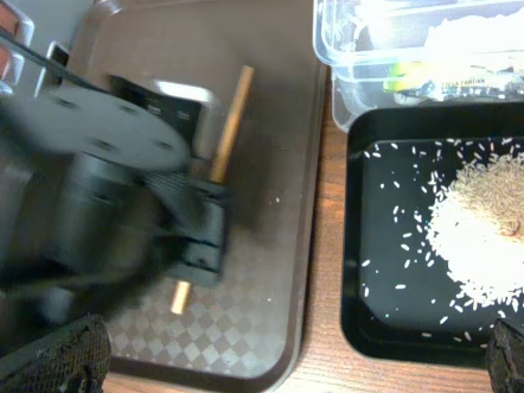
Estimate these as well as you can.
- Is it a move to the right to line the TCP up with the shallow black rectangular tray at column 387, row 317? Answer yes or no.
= Yes.
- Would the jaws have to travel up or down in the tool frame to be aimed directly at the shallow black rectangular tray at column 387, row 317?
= down
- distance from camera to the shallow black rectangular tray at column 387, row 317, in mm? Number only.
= 298
